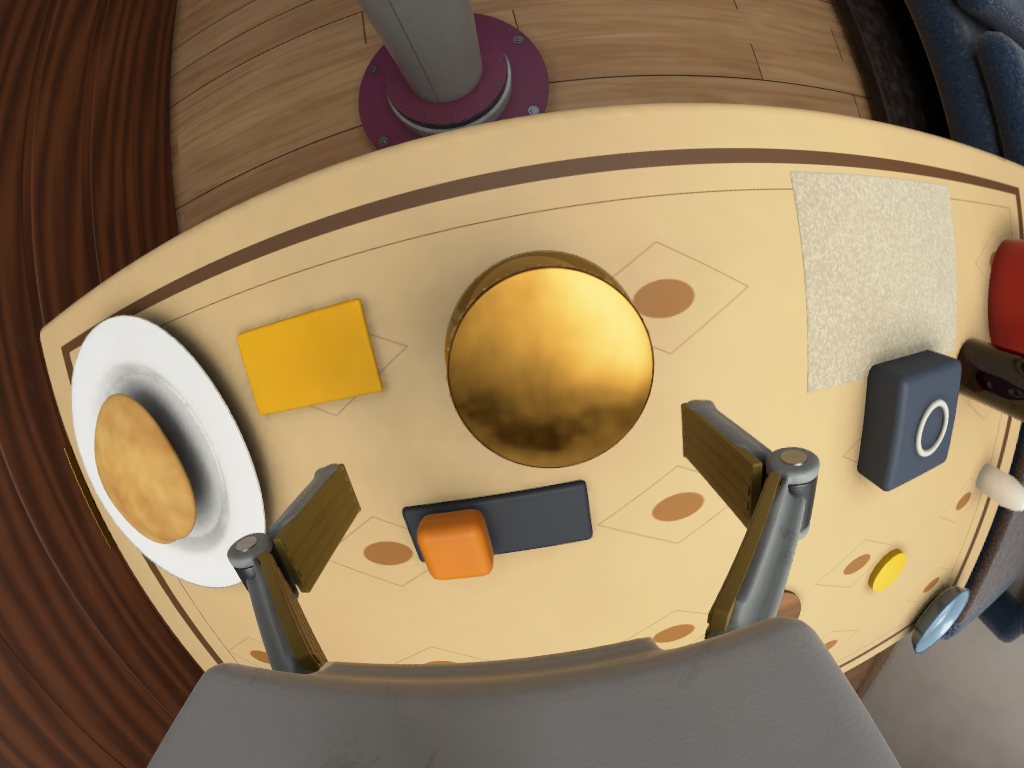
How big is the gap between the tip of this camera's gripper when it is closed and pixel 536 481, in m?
0.108

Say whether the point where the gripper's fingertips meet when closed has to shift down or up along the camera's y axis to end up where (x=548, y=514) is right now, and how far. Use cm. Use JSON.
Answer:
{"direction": "down", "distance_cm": 5.6}

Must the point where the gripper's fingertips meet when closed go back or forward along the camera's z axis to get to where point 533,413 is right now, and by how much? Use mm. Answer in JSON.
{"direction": "back", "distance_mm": 27}

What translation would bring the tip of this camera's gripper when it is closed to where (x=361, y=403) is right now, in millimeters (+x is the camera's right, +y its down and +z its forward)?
(-97, -20, 88)

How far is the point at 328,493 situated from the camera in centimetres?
15.1

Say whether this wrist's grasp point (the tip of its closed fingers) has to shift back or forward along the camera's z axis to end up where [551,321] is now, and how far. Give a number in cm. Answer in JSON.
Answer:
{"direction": "back", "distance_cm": 3.6}

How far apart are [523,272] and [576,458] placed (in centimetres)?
6.7

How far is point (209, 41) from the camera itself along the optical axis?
77.4cm

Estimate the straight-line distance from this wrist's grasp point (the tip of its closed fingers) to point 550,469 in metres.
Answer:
0.106

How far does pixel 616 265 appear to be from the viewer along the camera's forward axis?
0.233 meters

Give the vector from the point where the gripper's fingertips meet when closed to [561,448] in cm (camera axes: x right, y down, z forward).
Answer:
(1.7, -1.0, -2.4)

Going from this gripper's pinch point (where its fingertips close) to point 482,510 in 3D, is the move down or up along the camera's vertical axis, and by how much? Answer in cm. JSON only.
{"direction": "down", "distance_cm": 5.3}

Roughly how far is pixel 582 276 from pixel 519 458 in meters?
0.066

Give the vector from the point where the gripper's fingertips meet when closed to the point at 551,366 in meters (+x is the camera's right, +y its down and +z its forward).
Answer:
(0.013, -0.038, -0.032)

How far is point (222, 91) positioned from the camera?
837 mm

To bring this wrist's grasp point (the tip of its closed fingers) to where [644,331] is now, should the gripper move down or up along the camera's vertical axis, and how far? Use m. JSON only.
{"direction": "up", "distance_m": 0.050}

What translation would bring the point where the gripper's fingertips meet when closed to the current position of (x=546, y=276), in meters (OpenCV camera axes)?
(0.011, -0.066, -0.040)

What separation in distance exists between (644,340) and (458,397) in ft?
0.215

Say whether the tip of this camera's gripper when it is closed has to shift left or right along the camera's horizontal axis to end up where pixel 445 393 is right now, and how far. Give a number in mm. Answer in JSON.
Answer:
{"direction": "left", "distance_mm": 41}

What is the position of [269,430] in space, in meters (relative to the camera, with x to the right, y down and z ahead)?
(-0.174, 0.033, 0.264)
